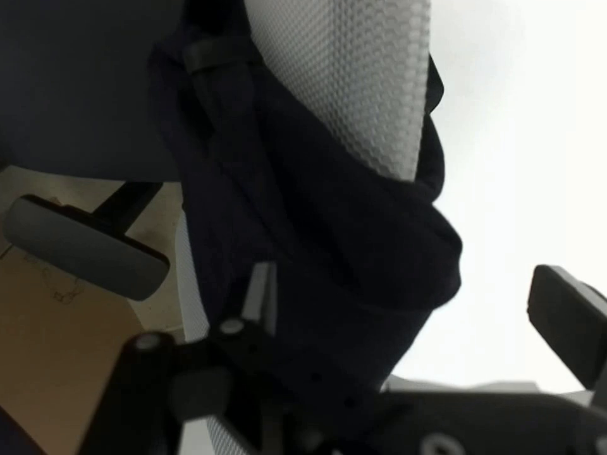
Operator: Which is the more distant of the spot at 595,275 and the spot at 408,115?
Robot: the spot at 595,275
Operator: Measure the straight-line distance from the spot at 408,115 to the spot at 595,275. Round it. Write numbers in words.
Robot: twenty-three inches
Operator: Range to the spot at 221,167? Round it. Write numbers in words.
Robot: seven inches
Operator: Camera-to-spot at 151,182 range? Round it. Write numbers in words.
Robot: thirty-five inches
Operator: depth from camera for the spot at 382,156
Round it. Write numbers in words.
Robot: seven inches
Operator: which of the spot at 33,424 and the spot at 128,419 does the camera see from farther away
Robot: the spot at 33,424
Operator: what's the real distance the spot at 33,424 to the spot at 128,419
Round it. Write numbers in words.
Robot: forty-eight inches
